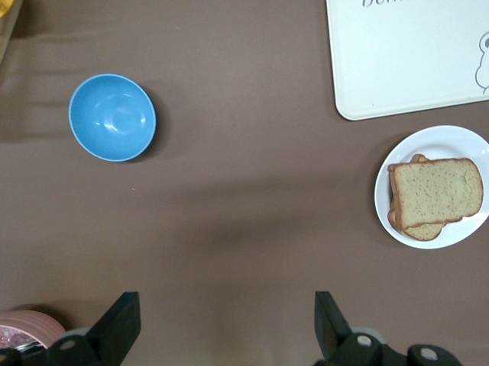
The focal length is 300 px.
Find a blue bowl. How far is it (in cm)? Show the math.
Position in the image: (112, 117)
Endpoints: (112, 74), (112, 161)
Apparent size = 161 − 74 = 87 px
True size ≈ 13.7 cm
Distance = focal length × true size / apparent size = 300 × 13.7 / 87 = 47.2 cm
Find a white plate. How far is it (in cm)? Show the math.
Position in the image: (440, 141)
Endpoints: (431, 127), (431, 248)
Apparent size = 248 − 127 = 121 px
True size ≈ 22.1 cm
Distance = focal length × true size / apparent size = 300 × 22.1 / 121 = 54.8 cm
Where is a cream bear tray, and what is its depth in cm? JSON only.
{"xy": [406, 55], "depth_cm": 49.6}
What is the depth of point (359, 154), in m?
0.533
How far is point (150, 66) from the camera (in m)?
0.494
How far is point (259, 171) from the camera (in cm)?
53.4
